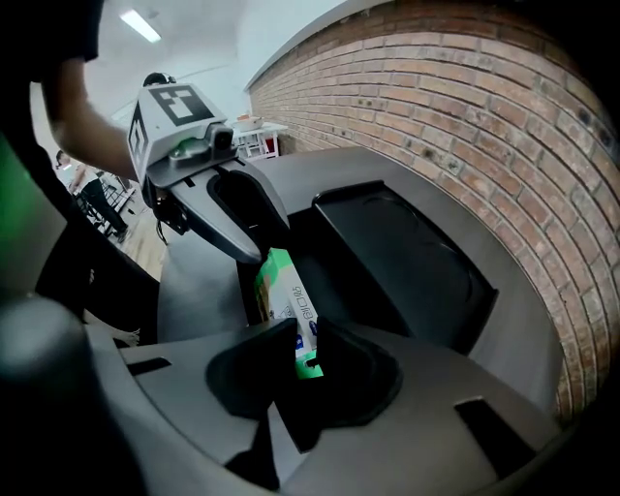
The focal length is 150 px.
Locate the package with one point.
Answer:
(284,289)

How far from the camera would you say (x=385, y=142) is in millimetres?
511

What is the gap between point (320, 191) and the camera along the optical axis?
0.351 meters

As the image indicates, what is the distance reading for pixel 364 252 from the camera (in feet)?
0.490

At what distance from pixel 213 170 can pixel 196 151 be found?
0.026 metres

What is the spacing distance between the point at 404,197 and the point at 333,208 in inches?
11.05

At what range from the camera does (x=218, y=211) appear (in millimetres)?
111

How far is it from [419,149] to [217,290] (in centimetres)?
70.4

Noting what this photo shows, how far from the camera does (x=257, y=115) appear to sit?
225.7cm

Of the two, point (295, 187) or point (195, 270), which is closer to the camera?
point (195, 270)

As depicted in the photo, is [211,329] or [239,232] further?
[211,329]

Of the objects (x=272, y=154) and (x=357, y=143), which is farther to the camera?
(x=272, y=154)

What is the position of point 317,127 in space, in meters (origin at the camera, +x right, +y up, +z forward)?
(0.061, 0.848, 0.878)

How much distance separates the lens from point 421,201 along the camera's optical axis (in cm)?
33.5

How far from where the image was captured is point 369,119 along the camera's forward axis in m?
0.514

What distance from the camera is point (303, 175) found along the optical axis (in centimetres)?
40.6

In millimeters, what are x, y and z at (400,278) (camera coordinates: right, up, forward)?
(90, -32, 128)

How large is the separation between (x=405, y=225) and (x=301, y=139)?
4.421 ft
